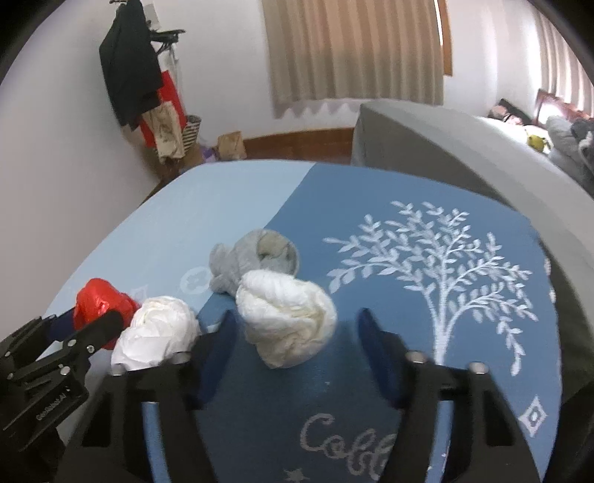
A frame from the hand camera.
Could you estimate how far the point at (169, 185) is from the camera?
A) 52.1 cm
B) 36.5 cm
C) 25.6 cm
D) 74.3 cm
B)
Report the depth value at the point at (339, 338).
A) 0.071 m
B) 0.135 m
B)
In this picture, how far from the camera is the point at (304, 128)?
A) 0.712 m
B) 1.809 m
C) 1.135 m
B)
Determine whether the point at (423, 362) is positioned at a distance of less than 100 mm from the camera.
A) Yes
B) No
A)
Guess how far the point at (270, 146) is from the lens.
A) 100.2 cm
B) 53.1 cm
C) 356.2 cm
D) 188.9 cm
D)
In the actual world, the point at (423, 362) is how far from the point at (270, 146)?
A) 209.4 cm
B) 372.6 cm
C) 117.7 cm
A)
